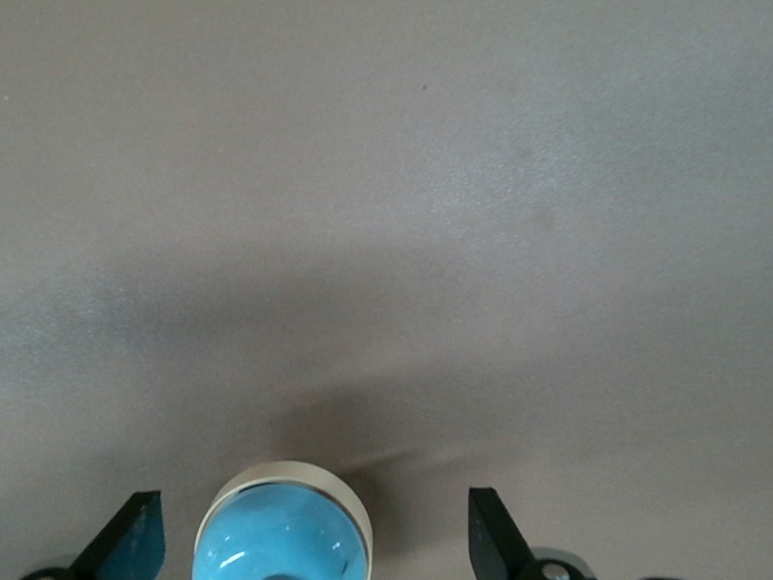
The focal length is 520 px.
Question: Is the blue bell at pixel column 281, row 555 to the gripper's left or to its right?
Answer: Relative to my fingers, the blue bell at pixel column 281, row 555 is on my left.

